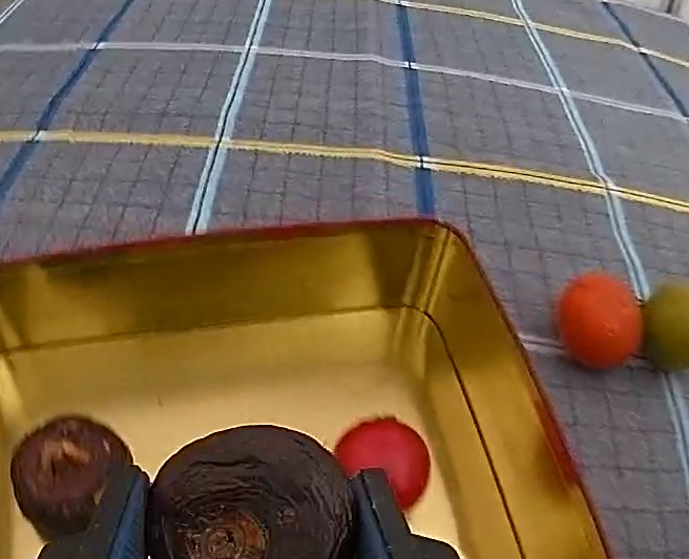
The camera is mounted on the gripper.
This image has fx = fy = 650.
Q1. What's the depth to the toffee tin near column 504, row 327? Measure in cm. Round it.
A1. 19 centimeters.

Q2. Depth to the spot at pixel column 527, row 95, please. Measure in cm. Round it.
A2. 39 centimeters or so.

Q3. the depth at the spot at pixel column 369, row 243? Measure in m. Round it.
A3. About 0.22 meters from the camera.

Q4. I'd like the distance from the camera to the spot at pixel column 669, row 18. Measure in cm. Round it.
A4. 57 centimeters.

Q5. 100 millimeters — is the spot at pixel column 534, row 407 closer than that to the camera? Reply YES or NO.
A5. NO

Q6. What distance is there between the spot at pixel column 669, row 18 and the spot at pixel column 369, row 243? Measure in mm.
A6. That's roughly 544 millimeters.

